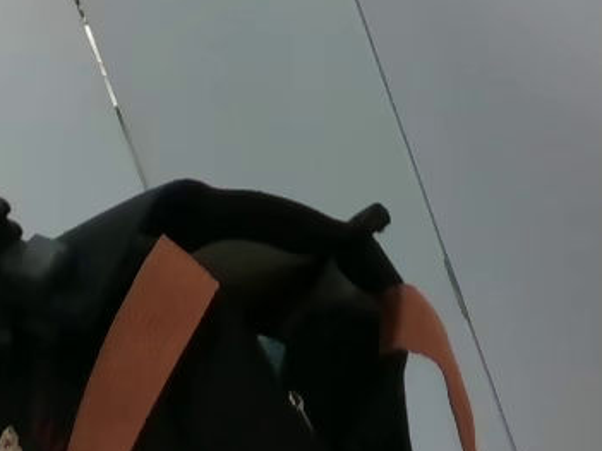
Query: what is the distance from camera to the spot at (119,198) minus the distance to the spot at (527,21)
I need it in mm. Answer in JSON.
Result: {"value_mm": 400}
Query: what is the distance from camera to the spot at (537,432) minus the distance to the spot at (565,136)
I need it in mm. Answer in JSON.
Result: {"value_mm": 112}
Query: what is the distance from camera to the spot at (100,148) minus the distance to the spot at (496,367)
I need it in mm. Answer in JSON.
Result: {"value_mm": 261}
Query: How much distance separates the camera from the spot at (556,419), in mm? Answer in JSON.
Result: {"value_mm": 723}
Query: Taking depth into account, what's the distance between the spot at (556,419) and the spot at (565,136), in mm? Answer in JSON.
Result: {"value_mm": 208}
Query: Measure the spot at (100,148) to the spot at (527,21), straight line. I need it in mm. Answer in JSON.
Result: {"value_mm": 515}
Query: how far away is the spot at (119,198) from the spot at (496,367)
I need it in mm. Answer in JSON.
Result: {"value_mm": 437}
